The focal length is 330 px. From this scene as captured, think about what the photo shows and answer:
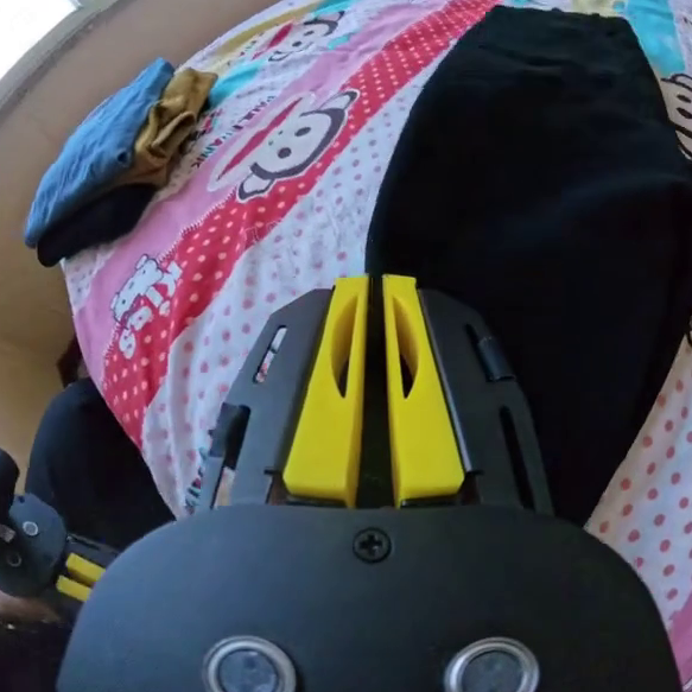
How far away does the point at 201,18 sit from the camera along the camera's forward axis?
788 millimetres

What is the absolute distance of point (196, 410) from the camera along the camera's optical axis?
0.821ft

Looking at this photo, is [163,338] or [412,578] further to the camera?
[163,338]

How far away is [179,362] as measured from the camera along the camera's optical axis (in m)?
0.269

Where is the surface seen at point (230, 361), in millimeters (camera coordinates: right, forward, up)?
(-89, 252, -14)

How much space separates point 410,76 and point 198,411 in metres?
0.433

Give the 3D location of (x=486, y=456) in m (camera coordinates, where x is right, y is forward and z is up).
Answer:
(0.029, 0.066, -0.024)

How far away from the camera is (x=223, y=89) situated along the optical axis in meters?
0.476

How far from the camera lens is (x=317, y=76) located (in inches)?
15.43

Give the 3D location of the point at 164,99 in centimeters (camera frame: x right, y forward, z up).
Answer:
(-31.2, 39.9, 38.5)

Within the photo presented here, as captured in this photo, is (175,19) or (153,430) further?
(175,19)

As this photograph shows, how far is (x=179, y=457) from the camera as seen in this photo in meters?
0.246

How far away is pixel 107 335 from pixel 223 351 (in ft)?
0.625

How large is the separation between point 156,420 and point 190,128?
1.428 feet

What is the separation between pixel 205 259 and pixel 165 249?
80mm

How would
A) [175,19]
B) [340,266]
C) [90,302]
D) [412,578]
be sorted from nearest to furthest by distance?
[412,578]
[340,266]
[90,302]
[175,19]

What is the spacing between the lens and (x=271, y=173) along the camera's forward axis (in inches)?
13.22

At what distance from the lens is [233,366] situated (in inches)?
9.81

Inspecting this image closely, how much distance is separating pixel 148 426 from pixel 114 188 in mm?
339

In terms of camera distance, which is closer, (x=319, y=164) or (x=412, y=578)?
(x=412, y=578)

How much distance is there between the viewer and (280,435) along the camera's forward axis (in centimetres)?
7.3

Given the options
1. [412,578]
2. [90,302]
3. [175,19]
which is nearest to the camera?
[412,578]

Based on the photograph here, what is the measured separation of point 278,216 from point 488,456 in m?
0.295
